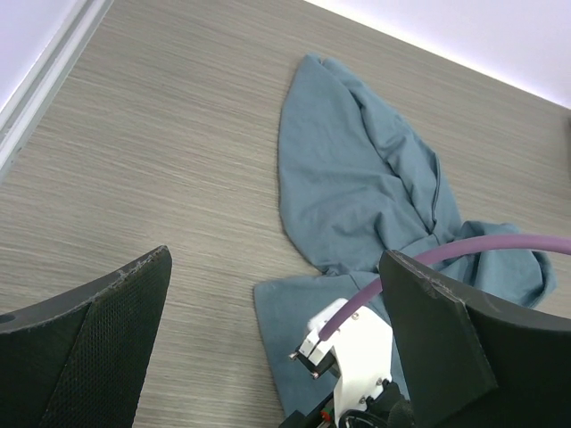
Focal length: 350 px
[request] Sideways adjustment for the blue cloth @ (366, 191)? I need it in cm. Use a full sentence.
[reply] To line the gripper up with the blue cloth, it needs to move 11.8cm right.
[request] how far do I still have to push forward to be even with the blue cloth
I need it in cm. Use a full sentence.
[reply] Along the gripper's pointing direction, the blue cloth lies ahead of the fingertips by 26.1cm.
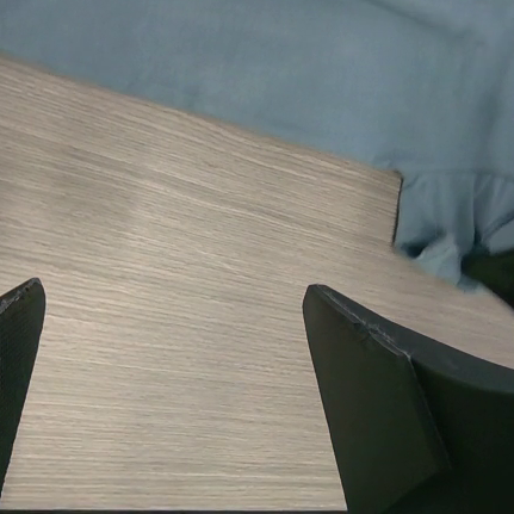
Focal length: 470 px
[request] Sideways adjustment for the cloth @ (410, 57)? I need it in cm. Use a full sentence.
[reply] To line the gripper up with the cloth @ (410, 57), it needs to move 17.5cm right.
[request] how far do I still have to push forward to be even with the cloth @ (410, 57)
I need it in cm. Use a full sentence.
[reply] Along the gripper's pointing direction, the cloth @ (410, 57) lies ahead of the fingertips by 24.5cm.
